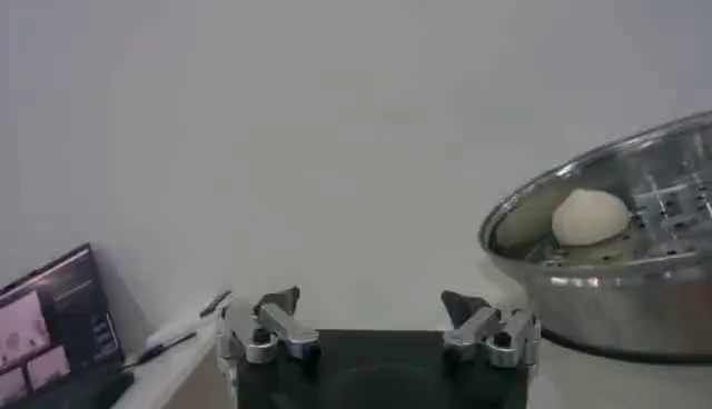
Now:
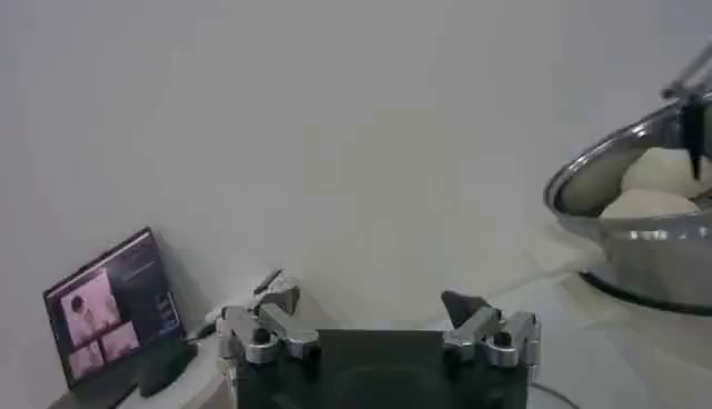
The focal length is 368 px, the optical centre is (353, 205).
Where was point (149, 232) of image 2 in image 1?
[88, 249]
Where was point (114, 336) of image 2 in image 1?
[41, 361]
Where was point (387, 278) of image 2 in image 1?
[338, 300]
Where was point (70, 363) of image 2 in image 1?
out of view
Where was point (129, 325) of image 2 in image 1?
[60, 349]
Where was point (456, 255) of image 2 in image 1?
[406, 278]
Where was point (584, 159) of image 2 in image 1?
[517, 197]
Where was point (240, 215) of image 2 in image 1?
[189, 233]
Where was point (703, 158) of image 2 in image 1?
[621, 201]
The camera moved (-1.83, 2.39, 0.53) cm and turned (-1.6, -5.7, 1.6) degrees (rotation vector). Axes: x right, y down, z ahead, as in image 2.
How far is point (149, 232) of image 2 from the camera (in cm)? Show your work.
Match in image 1: (88, 249)
Lens distortion: small
Without the rotation = (88, 249) rotated by (1.6, 5.7, -1.6) degrees = (142, 243)
Parallax in y = 243 - 232 = 11 px
Pixels from centre = 243 - 205 = 38 px
Depth = (focal length * move down - pixels from centre * move ahead) / parallax = (368 * 2.39 - 38 * 0.53) / 11 = (879.52 - 20.14) / 11 = 859.38 / 11 = 78.1 cm
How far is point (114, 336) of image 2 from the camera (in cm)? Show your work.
Match in image 1: (41, 361)
Lens distortion: small
Without the rotation = (41, 361) rotated by (1.6, 5.7, -1.6) degrees = (106, 346)
Parallax in y = 346 - 336 = 10 px
Pixels from centre = 346 - 205 = 141 px
Depth = (focal length * move down - pixels from centre * move ahead) / parallax = (368 * 2.39 - 141 * 0.53) / 10 = (879.52 - 74.73) / 10 = 804.79 / 10 = 80.5 cm
